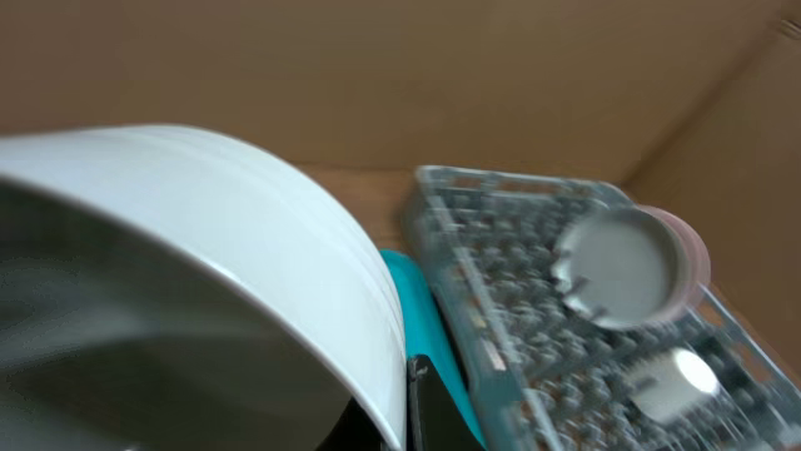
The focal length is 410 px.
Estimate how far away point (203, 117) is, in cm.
57.5
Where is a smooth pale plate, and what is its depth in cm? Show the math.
Pixel: (618, 269)
Opposite edges: (566, 232), (670, 300)
Size in pixels = sqrt((670 - 566)**2 + (300 - 232)**2) = 124 px
Real size ~ 17.7 cm
Distance = focal length * real size / size in pixels = 410 * 17.7 / 124 = 58.5 cm
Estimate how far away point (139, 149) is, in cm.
7.1
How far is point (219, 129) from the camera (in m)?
0.599
